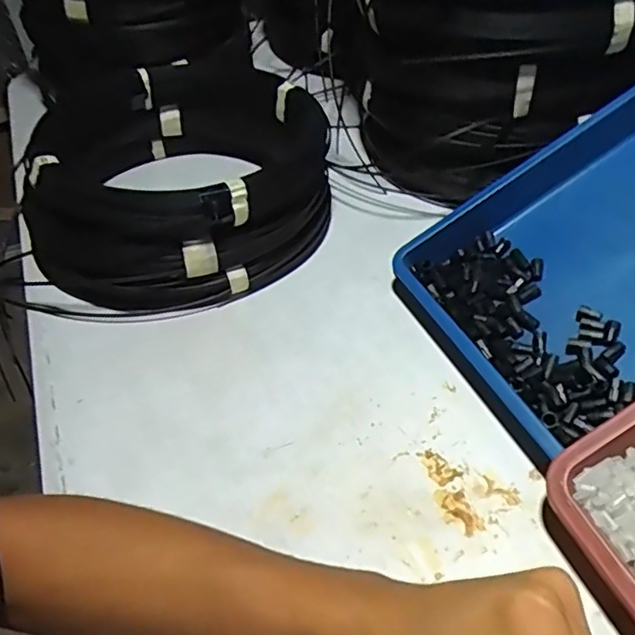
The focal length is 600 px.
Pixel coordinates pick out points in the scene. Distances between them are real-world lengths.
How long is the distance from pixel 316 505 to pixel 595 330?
235 mm

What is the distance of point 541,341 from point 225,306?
26.0 cm

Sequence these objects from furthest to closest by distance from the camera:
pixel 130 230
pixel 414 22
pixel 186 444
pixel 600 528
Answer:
pixel 414 22, pixel 130 230, pixel 186 444, pixel 600 528

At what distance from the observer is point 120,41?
641mm

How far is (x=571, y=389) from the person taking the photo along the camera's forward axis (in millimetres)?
416

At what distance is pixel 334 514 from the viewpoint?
379mm

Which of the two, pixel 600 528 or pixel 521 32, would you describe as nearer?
pixel 600 528

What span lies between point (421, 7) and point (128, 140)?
1.090 ft

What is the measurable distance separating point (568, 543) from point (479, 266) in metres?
0.234

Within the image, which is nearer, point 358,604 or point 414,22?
point 358,604

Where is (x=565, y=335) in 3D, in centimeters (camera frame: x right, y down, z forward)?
(18.3, 1.3, 44.3)

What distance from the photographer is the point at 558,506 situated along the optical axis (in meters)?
0.337

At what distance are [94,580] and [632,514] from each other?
0.292 metres

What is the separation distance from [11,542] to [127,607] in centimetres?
6.9

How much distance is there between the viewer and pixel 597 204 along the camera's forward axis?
0.500 m

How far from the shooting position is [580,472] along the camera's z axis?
34.9 cm

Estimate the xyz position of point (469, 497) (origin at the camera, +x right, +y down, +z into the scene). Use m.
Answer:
(0.097, 0.115, 0.385)

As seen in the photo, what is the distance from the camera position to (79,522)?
12.16 inches

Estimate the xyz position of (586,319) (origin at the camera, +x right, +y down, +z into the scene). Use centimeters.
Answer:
(19.7, 0.1, 44.1)

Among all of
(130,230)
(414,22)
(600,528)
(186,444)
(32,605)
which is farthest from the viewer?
(414,22)

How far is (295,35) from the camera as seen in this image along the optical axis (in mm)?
820

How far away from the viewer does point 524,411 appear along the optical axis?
41.0cm

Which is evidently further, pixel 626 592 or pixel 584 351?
pixel 584 351
